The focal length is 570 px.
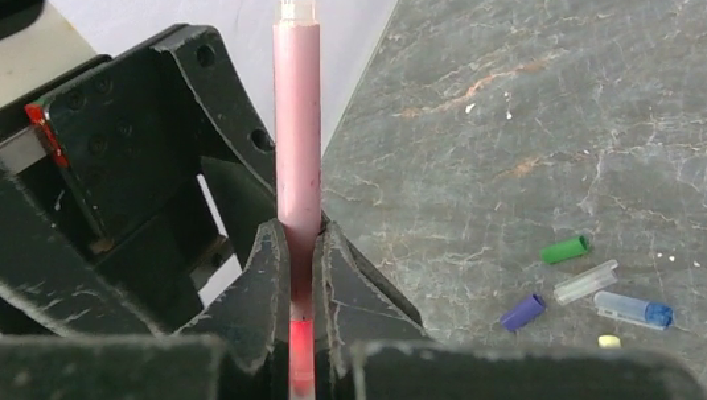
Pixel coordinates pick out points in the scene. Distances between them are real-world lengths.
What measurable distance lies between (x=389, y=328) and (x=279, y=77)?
0.07 metres

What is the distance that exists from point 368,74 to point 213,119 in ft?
1.73

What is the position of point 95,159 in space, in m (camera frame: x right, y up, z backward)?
(-0.076, 0.012, -0.163)

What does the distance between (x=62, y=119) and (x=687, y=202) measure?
1.188 feet

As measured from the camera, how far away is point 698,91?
393 millimetres

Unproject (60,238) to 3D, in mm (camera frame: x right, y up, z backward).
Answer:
(-74, -10, -139)

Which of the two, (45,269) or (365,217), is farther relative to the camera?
(365,217)

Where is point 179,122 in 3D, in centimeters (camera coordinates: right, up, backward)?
(-5.8, 2.6, -18.4)

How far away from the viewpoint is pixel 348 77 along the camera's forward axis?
27.73 inches

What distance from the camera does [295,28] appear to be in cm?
12.2

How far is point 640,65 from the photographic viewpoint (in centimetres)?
43.1

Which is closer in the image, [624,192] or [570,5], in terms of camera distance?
[624,192]

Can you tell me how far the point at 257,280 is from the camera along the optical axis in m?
0.10

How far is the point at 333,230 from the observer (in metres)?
0.14

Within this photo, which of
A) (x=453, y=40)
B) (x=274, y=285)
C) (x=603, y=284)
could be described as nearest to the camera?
(x=274, y=285)

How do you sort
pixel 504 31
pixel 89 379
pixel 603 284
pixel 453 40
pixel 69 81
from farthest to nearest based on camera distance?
pixel 453 40, pixel 504 31, pixel 603 284, pixel 69 81, pixel 89 379

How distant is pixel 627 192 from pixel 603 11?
167mm

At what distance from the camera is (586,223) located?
0.41 m

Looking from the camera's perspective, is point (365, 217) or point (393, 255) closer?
point (393, 255)

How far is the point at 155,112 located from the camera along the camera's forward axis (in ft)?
0.58

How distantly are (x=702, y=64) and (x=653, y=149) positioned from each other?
6.8 cm

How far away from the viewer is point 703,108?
38.6 centimetres

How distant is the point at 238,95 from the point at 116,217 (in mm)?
54
